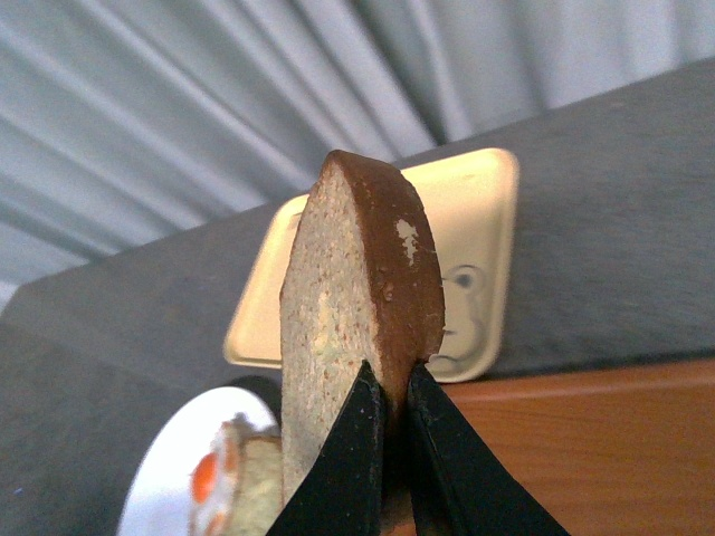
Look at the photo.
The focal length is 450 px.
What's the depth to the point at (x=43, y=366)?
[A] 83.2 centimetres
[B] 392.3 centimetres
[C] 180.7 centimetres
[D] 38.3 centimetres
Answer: [A] 83.2 centimetres
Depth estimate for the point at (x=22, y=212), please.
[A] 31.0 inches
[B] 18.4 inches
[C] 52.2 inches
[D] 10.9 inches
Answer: [A] 31.0 inches
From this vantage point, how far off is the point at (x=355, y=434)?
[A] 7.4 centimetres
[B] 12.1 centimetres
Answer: [A] 7.4 centimetres
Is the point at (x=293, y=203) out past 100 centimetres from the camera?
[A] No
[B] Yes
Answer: [A] No
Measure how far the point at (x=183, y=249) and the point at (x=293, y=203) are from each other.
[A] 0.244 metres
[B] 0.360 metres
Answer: [A] 0.244 metres
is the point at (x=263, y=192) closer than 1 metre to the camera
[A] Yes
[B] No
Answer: [A] Yes
